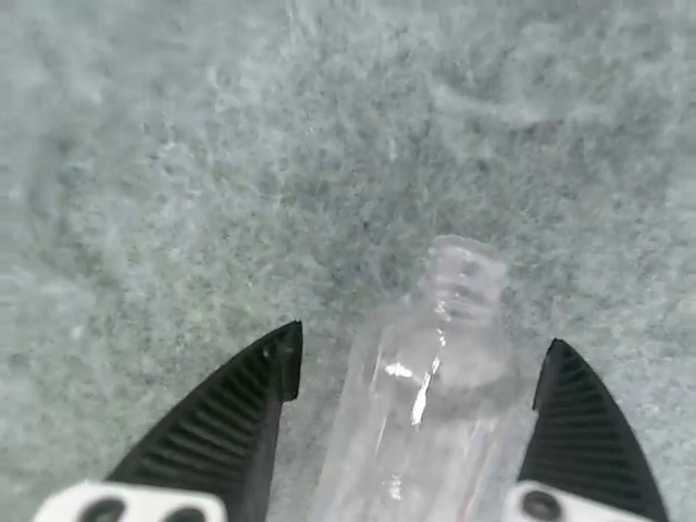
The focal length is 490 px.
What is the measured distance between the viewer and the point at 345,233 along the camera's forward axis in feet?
0.440

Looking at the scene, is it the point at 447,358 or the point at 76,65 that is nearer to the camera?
the point at 76,65

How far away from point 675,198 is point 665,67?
1.40 inches

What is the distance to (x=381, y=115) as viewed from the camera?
0.412ft

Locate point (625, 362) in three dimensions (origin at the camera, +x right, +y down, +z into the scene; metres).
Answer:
(0.083, 0.031, 0.153)

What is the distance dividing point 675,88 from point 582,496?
0.108m

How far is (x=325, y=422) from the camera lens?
0.499ft

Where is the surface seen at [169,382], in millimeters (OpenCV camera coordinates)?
(-56, 35, 145)

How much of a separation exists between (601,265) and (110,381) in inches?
5.77

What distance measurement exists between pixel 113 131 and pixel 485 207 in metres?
0.098

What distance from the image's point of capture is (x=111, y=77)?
119 mm

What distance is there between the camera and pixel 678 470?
0.549 ft

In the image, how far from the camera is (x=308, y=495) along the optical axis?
16.1cm

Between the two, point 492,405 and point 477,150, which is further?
point 492,405

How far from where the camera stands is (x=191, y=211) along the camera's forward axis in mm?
129

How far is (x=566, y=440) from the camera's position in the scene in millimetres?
90

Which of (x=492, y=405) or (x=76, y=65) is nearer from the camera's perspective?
(x=76, y=65)

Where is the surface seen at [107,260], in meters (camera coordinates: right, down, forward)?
(-0.067, 0.000, 0.132)

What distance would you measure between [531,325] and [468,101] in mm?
68

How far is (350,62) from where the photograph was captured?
0.121m

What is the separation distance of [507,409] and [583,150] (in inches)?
3.18
